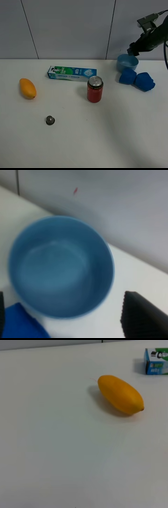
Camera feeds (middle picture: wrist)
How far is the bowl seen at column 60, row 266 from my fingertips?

Roughly 22.4 centimeters.

